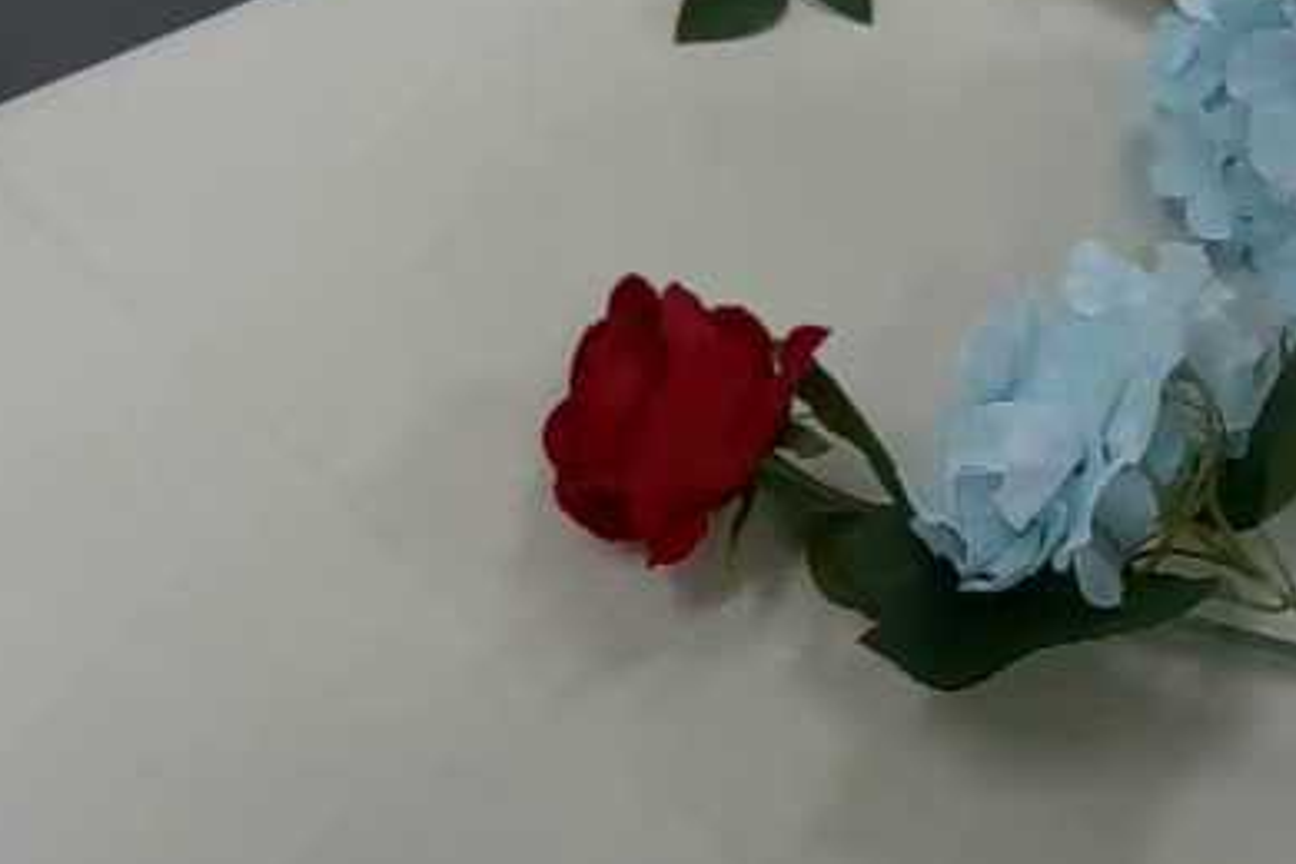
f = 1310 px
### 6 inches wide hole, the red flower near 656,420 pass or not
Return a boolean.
True

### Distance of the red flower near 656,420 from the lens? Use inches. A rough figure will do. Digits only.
14

